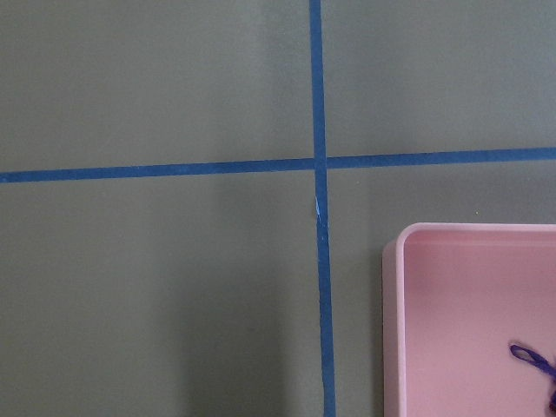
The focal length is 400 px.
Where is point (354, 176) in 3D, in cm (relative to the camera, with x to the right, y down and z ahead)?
(6.4, -2.6, 34.2)

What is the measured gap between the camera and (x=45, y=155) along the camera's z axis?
36.7 centimetres

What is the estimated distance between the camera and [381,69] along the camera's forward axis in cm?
34.7

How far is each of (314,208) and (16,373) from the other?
299 mm

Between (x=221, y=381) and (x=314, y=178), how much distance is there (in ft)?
0.617

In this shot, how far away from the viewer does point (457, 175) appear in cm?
33.5

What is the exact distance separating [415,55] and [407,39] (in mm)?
16

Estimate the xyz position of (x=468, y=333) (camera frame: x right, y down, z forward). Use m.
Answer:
(0.152, 0.101, 0.321)

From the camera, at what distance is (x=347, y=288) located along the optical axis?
1.097ft

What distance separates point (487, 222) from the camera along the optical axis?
0.329 meters

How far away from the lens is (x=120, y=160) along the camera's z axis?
0.360 metres

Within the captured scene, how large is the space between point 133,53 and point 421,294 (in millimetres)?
330

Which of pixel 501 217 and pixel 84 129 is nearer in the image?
pixel 501 217

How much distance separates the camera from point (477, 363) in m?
0.318

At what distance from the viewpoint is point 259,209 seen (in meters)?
0.346

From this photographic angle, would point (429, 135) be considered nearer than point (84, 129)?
Yes

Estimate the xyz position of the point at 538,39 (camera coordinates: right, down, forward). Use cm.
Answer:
(21.9, -14.2, 33.8)

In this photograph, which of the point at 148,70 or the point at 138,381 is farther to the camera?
the point at 148,70

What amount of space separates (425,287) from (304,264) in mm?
100

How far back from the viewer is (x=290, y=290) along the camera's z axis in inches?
13.31

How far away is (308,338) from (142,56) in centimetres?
29.1
